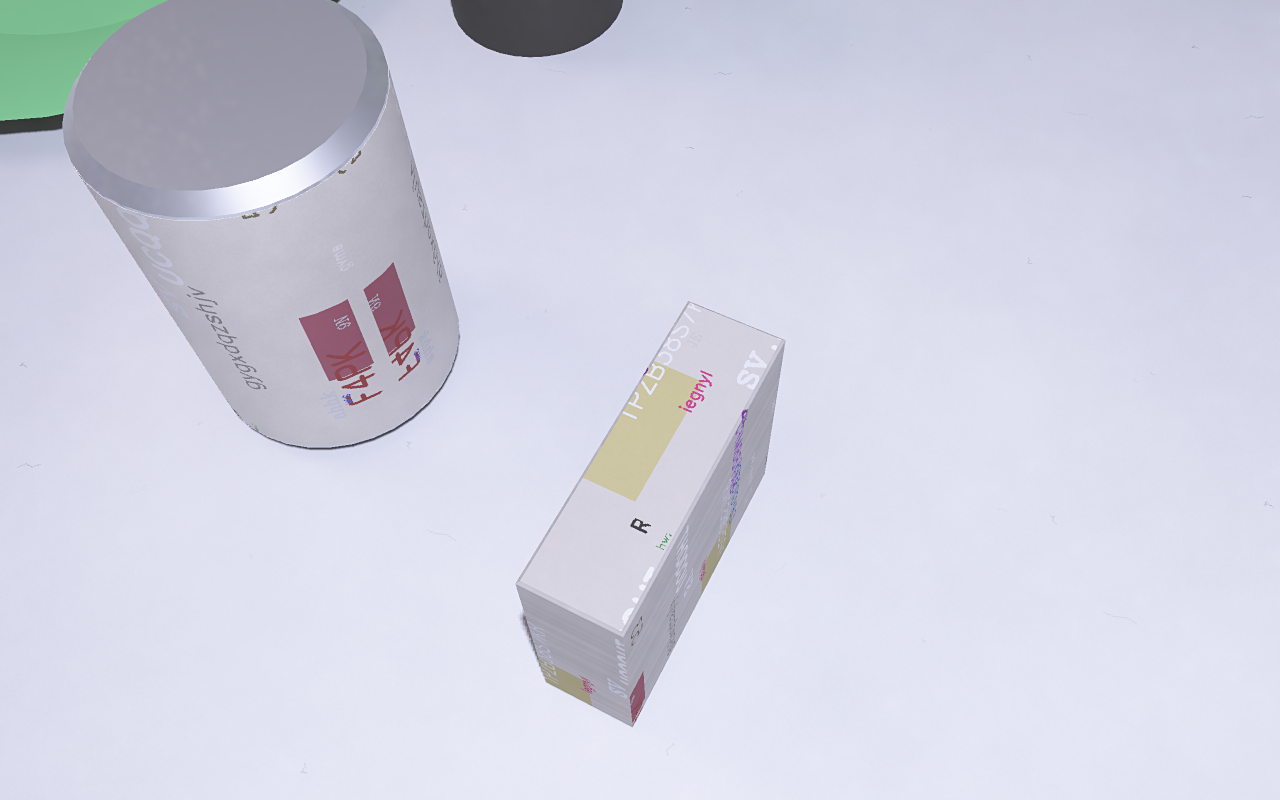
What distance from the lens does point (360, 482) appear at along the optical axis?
0.326 metres

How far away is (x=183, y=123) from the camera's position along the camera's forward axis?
0.249 metres

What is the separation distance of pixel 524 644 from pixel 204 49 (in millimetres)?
167

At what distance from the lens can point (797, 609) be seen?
30.3cm

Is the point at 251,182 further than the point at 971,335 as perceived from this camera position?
No

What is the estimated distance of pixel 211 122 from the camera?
0.249 metres

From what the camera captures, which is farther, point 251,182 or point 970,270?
point 970,270

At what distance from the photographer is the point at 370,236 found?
26.9 cm

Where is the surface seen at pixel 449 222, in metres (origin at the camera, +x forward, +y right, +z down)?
(0.375, -0.063, -0.059)

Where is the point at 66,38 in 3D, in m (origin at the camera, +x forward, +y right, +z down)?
(0.418, -0.213, -0.134)

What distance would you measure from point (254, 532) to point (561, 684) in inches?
3.96

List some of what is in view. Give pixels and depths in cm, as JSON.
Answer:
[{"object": "can", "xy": [272, 209], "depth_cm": 24.3}]

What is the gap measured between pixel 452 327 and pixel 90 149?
0.379 feet

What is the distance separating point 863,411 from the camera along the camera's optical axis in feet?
1.097

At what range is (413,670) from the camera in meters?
0.297

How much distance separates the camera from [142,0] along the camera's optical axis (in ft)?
1.412

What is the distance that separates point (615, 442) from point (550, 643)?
1.96 inches

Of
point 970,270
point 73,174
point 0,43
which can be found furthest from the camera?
point 0,43
